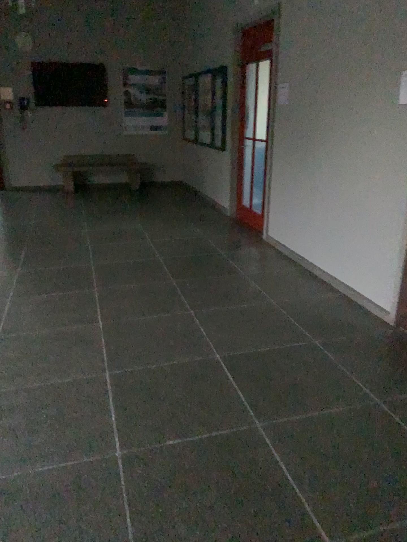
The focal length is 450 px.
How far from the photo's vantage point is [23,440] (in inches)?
84.1

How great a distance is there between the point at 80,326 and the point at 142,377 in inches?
32.5

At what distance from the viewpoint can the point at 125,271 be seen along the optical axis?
4270 mm

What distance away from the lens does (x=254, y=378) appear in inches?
102

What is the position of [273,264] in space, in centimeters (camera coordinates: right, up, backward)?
(70, 0, -443)

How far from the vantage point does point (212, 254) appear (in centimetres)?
473

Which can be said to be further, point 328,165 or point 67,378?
point 328,165

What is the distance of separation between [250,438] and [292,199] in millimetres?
3016

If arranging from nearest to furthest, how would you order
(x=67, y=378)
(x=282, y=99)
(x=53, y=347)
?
(x=67, y=378) < (x=53, y=347) < (x=282, y=99)

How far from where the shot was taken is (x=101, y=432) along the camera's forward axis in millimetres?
2176

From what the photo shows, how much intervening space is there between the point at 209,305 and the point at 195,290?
32 centimetres

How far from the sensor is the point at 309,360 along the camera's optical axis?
109 inches

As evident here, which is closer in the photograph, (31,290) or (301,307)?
(301,307)

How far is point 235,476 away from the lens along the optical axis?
1909 millimetres

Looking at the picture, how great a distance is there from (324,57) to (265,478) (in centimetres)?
341

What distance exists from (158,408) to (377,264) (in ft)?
6.59

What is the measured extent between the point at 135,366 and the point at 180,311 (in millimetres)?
809

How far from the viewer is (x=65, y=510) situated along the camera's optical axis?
5.74ft

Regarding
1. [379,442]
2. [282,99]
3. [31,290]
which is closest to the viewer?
[379,442]

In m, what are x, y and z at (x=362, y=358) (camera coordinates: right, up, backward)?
(0.99, -0.58, -2.80)

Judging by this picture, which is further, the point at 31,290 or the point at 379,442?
the point at 31,290

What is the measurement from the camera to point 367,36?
328 centimetres

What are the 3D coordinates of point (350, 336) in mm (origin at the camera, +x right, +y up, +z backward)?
(997, -486, -3049)
